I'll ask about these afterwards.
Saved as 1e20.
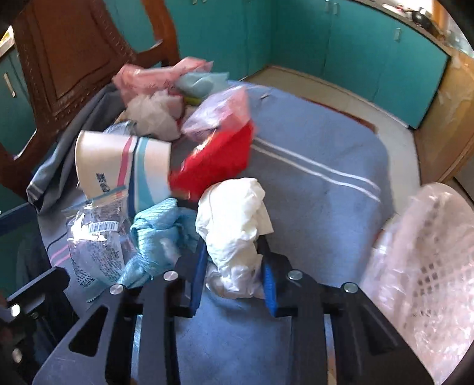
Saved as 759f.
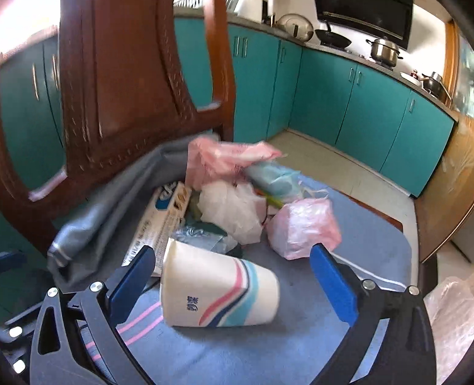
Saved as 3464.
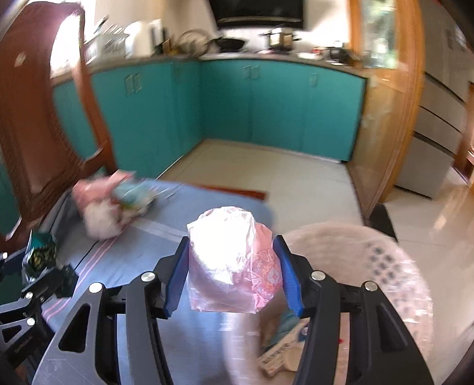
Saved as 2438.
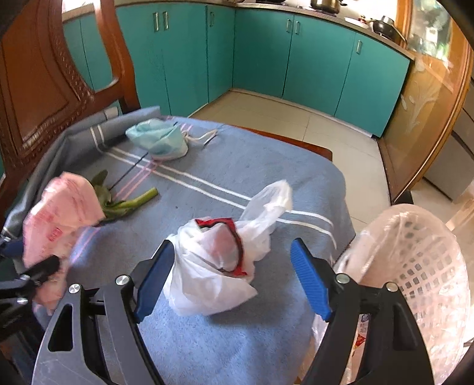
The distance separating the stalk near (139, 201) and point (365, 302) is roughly 21.9 cm.
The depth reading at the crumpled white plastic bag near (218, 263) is 10.9 cm.
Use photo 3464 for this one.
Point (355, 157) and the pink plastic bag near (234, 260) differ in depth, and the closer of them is the pink plastic bag near (234, 260).
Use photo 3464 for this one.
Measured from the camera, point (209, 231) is 11.3 cm away.
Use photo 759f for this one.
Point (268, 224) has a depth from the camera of 21.4 cm.
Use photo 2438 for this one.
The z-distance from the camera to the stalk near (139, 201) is 19.2 cm.
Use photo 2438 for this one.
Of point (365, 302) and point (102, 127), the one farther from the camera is point (102, 127).
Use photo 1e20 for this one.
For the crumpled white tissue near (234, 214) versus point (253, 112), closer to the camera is the crumpled white tissue near (234, 214).
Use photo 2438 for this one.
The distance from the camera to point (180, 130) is 23.6 cm.
